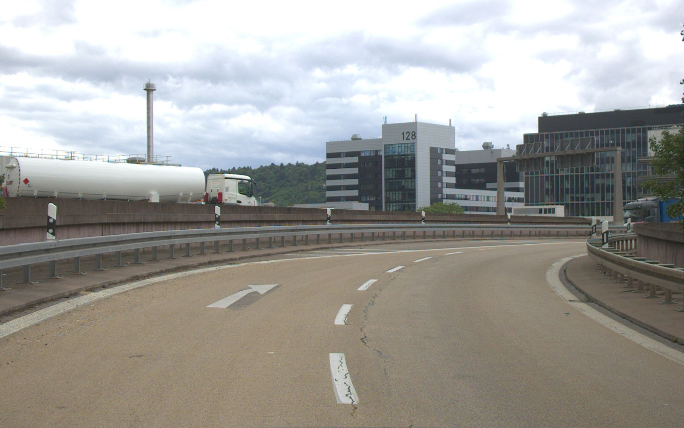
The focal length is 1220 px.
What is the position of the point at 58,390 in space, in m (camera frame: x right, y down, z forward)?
(-2.18, 1.39, 9.44)

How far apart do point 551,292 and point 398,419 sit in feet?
48.0

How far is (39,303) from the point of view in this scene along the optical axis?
15.6m

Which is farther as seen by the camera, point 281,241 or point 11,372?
point 281,241

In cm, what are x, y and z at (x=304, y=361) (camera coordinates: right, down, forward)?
(-34, 146, 1182)

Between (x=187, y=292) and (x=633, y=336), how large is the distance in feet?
23.4

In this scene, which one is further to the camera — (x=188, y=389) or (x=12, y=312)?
(x=12, y=312)

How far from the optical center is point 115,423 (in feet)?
26.8

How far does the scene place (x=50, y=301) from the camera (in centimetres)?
1604

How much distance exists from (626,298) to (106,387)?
42.8 ft

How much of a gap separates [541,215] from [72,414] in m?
67.8

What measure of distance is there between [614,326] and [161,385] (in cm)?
849

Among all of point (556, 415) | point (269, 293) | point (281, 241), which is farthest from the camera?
point (281, 241)

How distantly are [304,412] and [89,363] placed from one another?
2.84m

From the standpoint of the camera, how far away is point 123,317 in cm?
1507

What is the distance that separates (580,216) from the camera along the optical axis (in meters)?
76.7

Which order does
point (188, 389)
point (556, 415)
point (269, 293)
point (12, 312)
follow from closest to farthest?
point (556, 415)
point (188, 389)
point (12, 312)
point (269, 293)

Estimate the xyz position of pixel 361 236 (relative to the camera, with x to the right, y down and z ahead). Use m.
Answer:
(0.80, 0.99, 45.76)

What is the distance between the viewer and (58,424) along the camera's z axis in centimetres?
809

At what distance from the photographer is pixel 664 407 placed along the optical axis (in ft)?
32.1

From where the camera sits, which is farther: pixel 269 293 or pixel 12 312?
pixel 269 293

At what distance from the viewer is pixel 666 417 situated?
9.31m

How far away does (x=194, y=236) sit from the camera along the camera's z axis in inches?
1079
